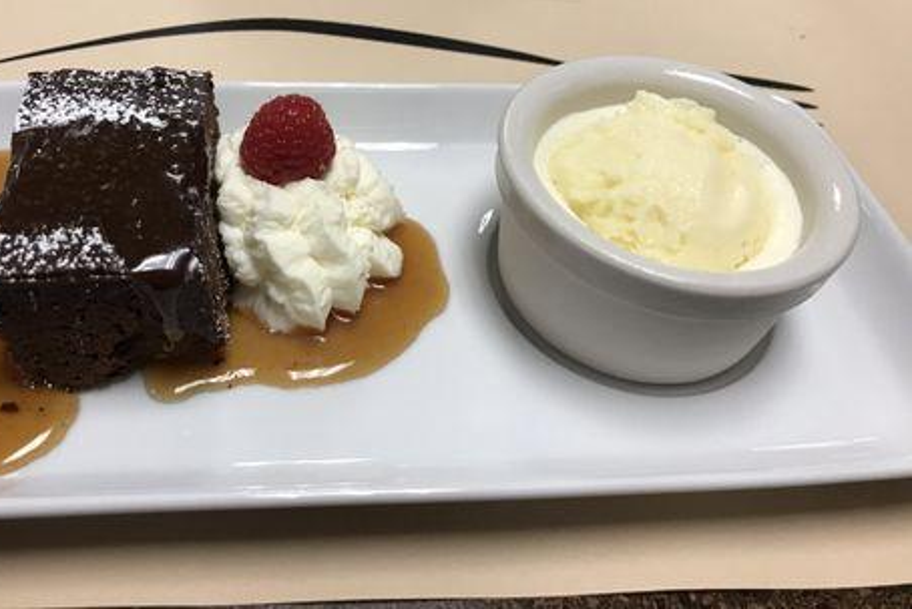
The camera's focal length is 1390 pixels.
A grasp on the white ramekin at 633,286 requires a jaw opening of about 9cm.
The estimated width of the red raspberry at 288,141 is 2cm.
In camera coordinates, the red raspberry at 288,141 has a depth of 35cm.
In camera coordinates, the chocolate brownie at 105,230 has a depth of 32cm.
